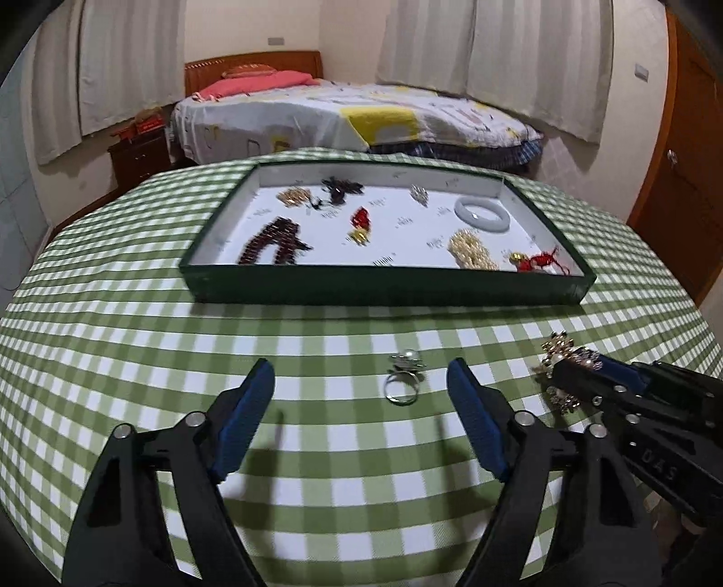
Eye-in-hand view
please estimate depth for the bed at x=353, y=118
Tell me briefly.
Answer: Estimated at 47.0 centimeters.
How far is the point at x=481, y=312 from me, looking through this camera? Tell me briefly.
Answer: Close to 18.7 centimeters.
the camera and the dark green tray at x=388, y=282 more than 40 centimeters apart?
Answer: no
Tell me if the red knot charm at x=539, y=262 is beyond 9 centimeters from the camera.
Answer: yes
